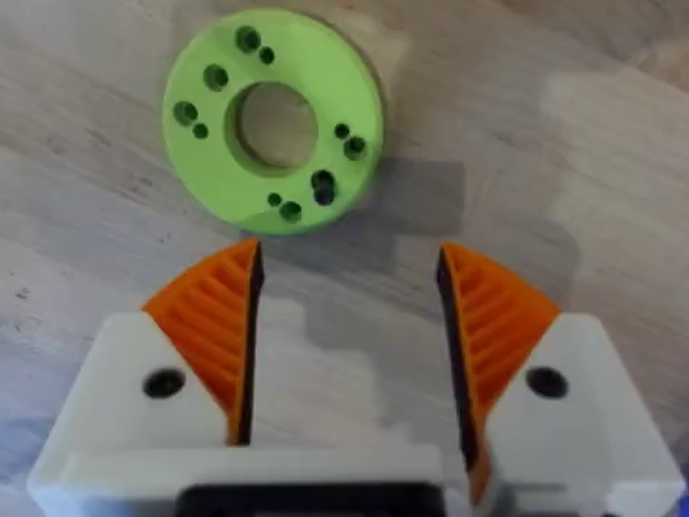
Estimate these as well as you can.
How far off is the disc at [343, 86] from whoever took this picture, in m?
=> ~0.207 metres.
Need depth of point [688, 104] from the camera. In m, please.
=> ~0.222 metres.
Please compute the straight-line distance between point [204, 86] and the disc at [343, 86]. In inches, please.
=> ~2.2 inches.
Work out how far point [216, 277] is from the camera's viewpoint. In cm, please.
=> ~15.2 centimetres.
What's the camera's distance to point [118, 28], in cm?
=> ~22.2 centimetres.
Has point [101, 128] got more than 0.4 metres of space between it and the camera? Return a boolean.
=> False
